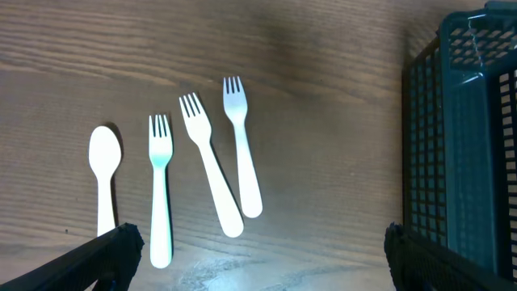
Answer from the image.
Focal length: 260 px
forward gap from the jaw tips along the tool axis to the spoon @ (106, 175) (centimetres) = 16.7
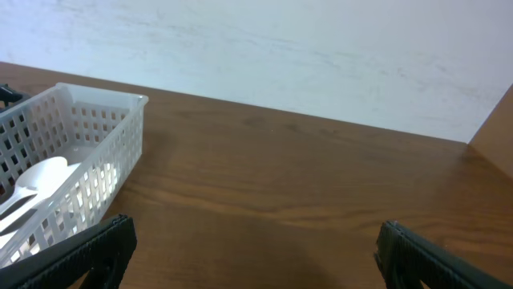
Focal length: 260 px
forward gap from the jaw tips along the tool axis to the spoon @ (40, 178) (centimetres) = 18.6
